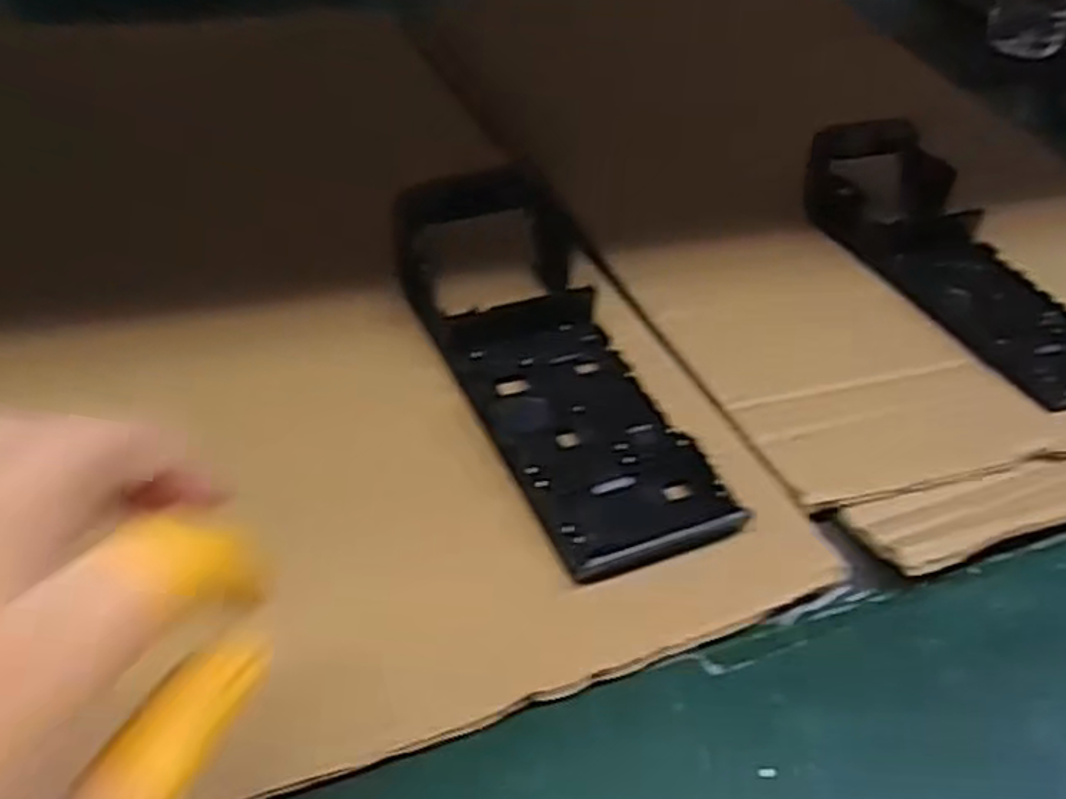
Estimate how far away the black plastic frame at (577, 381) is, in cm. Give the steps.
Edges: (430, 181), (668, 560)
Actual size ≈ 19.4 cm
Apparent size = √((668 − 430)² + (560 − 181)²) = 448 px
Focal length ≈ 980 px
Depth = focal length × actual size ÷ apparent size = 980 × 19.4 ÷ 448 = 42.4 cm
